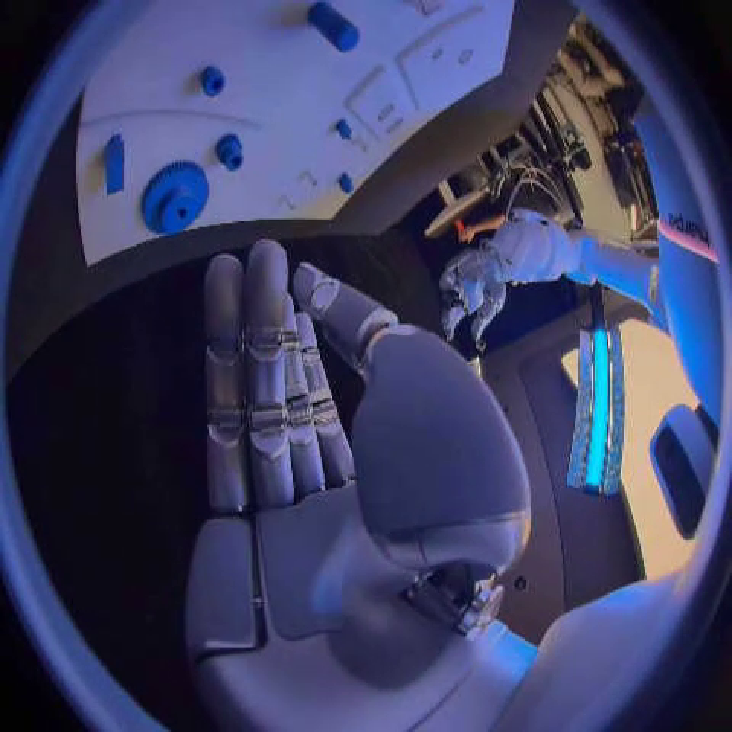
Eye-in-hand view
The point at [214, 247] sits 0.219 m from the camera.
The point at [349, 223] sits 0.480 m from the camera.
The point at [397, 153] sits 0.287 m from the camera.
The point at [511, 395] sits 1.854 m from the camera.
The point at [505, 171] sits 0.846 m from the camera.
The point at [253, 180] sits 0.171 m from the camera.
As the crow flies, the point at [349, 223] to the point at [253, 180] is 0.347 m.
